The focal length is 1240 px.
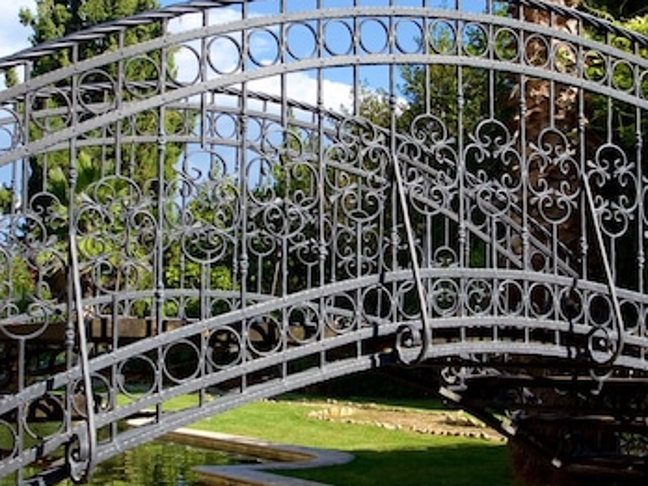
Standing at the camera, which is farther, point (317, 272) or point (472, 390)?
point (472, 390)

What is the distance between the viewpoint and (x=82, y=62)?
5053mm

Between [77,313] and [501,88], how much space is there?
959 cm

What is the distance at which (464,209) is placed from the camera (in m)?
6.27

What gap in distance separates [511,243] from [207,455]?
8.21m

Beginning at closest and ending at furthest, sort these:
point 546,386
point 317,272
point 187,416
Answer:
point 187,416 < point 317,272 < point 546,386

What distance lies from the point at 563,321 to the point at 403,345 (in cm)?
97

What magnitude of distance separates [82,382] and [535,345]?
7.80ft

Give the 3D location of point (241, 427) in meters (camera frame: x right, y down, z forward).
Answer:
(-1.12, 2.48, 16.63)

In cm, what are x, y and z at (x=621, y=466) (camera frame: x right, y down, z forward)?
(192, 145, 802)

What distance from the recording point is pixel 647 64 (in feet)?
21.9

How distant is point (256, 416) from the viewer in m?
18.3

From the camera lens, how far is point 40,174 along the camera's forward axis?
20.1ft

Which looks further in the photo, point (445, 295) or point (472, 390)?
point (472, 390)

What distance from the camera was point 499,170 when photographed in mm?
11440

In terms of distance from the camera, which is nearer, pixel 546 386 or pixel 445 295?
pixel 445 295

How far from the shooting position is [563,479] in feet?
34.2

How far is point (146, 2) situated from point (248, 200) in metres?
29.4

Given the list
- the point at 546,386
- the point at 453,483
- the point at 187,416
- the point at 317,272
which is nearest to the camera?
the point at 187,416

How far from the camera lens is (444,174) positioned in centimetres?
623

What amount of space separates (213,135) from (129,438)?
192 cm

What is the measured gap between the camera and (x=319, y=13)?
5.81 m

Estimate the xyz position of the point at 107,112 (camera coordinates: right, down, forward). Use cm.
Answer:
(-89, -53, 507)
